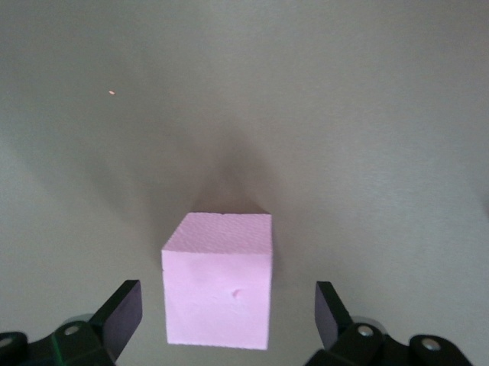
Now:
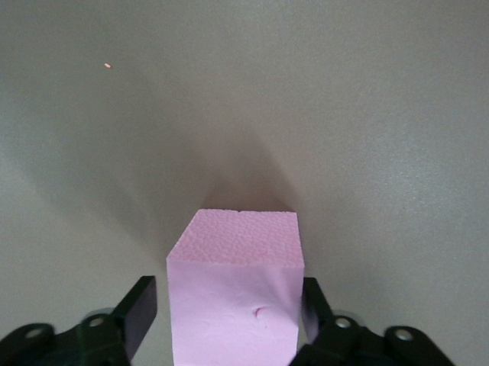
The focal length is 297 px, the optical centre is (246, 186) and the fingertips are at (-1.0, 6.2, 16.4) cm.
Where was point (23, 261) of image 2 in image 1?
[25, 255]
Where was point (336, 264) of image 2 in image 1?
[306, 258]
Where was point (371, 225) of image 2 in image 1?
[339, 224]
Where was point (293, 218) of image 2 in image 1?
[268, 219]
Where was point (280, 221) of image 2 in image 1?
[257, 221]
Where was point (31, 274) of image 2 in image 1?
[32, 267]
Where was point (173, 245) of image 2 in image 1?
[167, 240]
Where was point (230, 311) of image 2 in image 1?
[213, 293]
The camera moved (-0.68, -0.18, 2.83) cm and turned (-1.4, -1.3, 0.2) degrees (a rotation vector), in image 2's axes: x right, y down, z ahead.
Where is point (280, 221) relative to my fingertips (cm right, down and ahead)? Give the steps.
In image 1: (257, 221)
Lens distortion: small
Corrected for the turn = (257, 221) rotated by (1.4, 1.3, -0.2) degrees = (264, 214)
Shift in x = 264 - 280 = -16 px
Pixels from centre = 264 - 246 = 18 px
Depth = (focal length × move right - pixels from centre × move ahead) / shift = (297 × (-0.68) - 18 × 2.83) / (-16) = (-201.96 - 50.94) / (-16) = -252.9 / (-16) = 15.8 cm
Right of the camera = (x - centre x) × depth / focal length = (280 - 246) × 15.8 / 297 = 1.8 cm
Down from the camera = (y - centre y) × depth / focal length = (221 - 186) × 15.8 / 297 = 1.9 cm
From the fingertips = (right, down, depth) - fingertips = (1.8, 1.9, 15.8) - (-1.0, 6.2, 16.4) = (2.8, -4.3, -0.6) cm
If I closed now, would that point be between the fingertips? no
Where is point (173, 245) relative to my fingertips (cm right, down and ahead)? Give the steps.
In image 1: (167, 240)
Lens distortion: small, but the point shifts too little to triangulate reliably
Estimated depth ≈ 19.3 cm
Right of the camera = (x - centre x) × depth / focal length = (173 - 246) × 19.3 / 297 = -4.7 cm
Down from the camera = (y - centre y) × depth / focal length = (245 - 186) × 19.3 / 297 = 3.8 cm
From the fingertips = (right, down, depth) - fingertips = (-4.7, 3.8, 19.3) - (-1.0, 6.2, 16.4) = (-3.7, -2.4, 2.9) cm
If I closed now, would that point be between the fingertips? no
